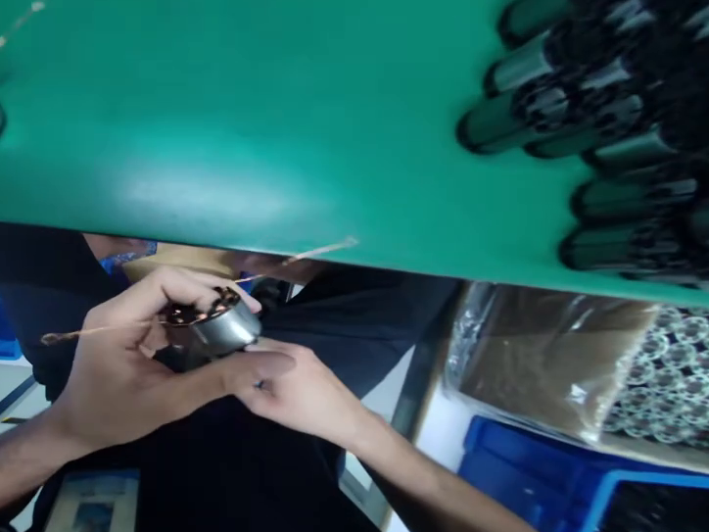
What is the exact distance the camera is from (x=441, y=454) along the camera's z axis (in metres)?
0.642

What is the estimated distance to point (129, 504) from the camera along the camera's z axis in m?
0.169

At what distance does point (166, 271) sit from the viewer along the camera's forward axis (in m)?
0.133

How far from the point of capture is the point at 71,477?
0.167m

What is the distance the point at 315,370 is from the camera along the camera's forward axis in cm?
29.8

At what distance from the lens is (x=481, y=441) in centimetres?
65.8

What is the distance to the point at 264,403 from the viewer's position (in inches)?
10.40

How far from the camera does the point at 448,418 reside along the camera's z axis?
25.57 inches

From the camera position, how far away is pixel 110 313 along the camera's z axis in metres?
0.115

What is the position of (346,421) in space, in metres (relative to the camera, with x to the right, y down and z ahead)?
(0.000, 0.167, 0.281)
